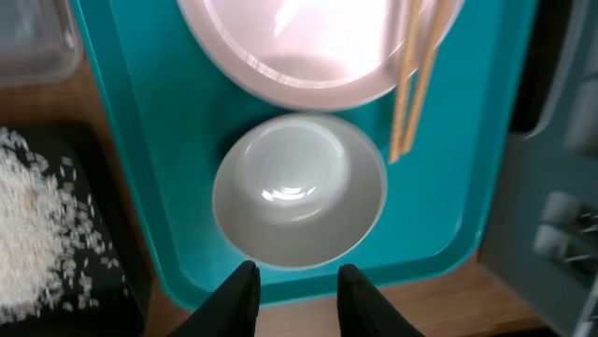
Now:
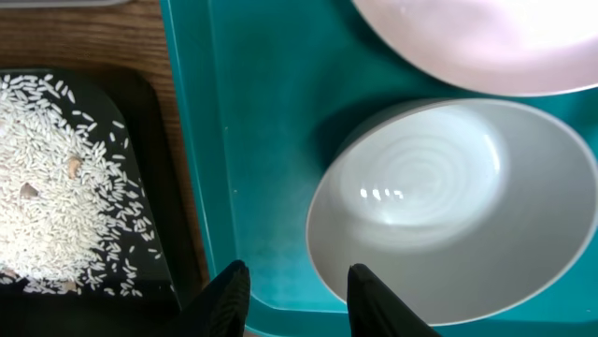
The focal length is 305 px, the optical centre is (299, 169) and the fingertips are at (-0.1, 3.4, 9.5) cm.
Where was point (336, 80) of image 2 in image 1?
[222, 112]
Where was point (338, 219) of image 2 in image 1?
[247, 209]
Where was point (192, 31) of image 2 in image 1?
[119, 90]
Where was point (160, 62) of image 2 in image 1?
[96, 113]
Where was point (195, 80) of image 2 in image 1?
[124, 122]
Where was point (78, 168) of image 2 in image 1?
[34, 202]
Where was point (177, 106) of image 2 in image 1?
[113, 140]
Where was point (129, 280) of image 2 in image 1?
[85, 293]
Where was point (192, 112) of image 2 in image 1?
[125, 144]
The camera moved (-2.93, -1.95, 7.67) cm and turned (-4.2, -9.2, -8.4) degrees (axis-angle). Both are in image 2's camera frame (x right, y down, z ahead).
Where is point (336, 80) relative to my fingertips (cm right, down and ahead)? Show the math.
In image 1: (222, 112)
Lens distortion: small
Without the rotation = (222, 112) rotated by (4.2, 9.2, 8.4) degrees = (282, 83)
Shift in x = 282 - 336 = -54 px
Pixels from centre = 282 - 299 = -17 px
Depth = (focal length * move right - pixels from centre * move ahead) / shift = (305 * (-2.93) - (-17) * 7.67) / (-54) = (-893.65 - (-130.39)) / (-54) = -763.26 / (-54) = 14.1 cm
Right of the camera = (x - centre x) * depth / focal length = (336 - 299) * 14.1 / 305 = 1.7 cm
Down from the camera = (y - centre y) * depth / focal length = (80 - 169) * 14.1 / 305 = -4.1 cm
Offset = (right, down, depth) - fingertips = (1.7, -4.1, 14.1) - (-0.1, 3.4, 9.5) = (1.8, -7.5, 4.6) cm
Between the fingers? no
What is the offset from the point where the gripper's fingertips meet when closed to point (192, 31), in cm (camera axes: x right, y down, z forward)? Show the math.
In image 1: (119, 90)
Lens distortion: small
Without the rotation = (119, 90) rotated by (4.2, 9.2, 8.4) degrees = (190, 52)
Shift in y = 52 - 31 = 21 px
Pixels from centre = 52 - 169 = -117 px
Depth = (focal length * move down - pixels from centre * move ahead) / shift = (305 * (-1.95) - (-117) * 7.67) / 21 = (-594.75 - (-897.39)) / 21 = 302.64 / 21 = 14.4 cm
Right of the camera = (x - centre x) * depth / focal length = (192 - 299) * 14.4 / 305 = -5.1 cm
Down from the camera = (y - centre y) * depth / focal length = (31 - 169) * 14.4 / 305 = -6.5 cm
Offset = (right, down, depth) - fingertips = (-5.1, -6.5, 14.4) - (-0.1, 3.4, 9.5) = (-5.0, -9.9, 4.9) cm
Between the fingers? no
